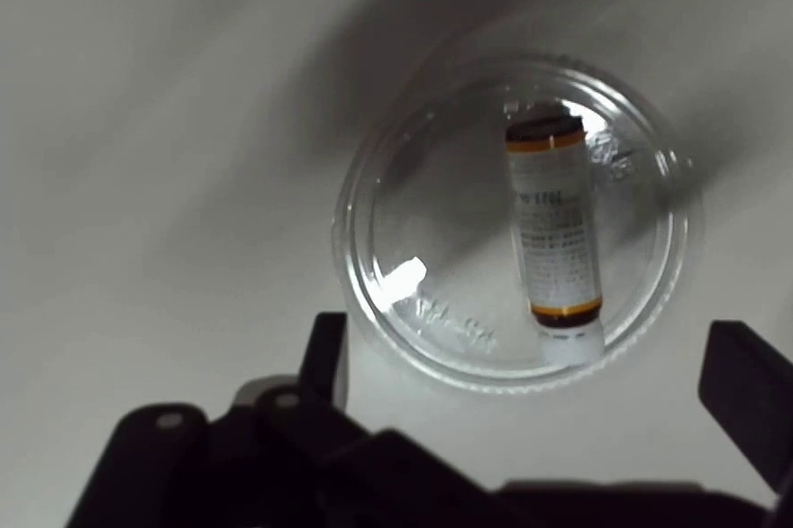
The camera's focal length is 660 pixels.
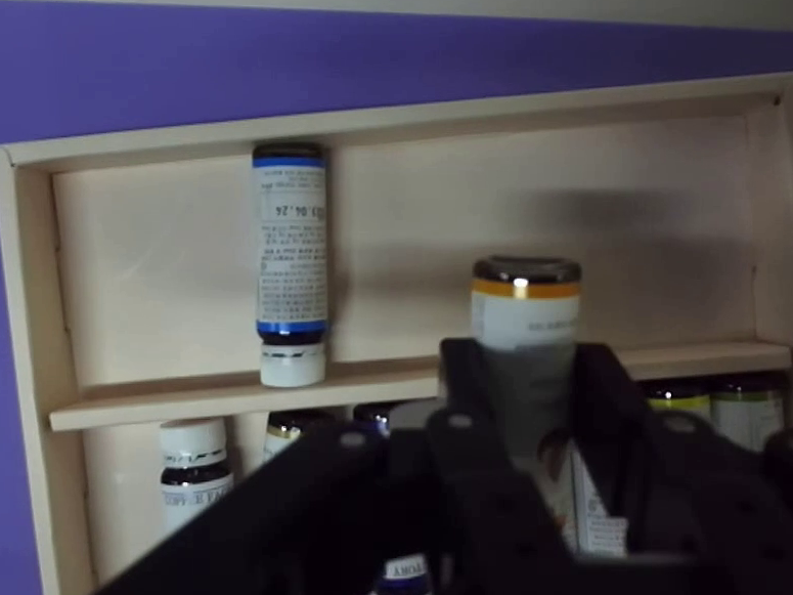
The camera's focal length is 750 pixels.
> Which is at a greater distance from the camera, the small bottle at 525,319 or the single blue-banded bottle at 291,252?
single blue-banded bottle
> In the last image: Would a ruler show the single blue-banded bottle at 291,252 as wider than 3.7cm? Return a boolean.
false
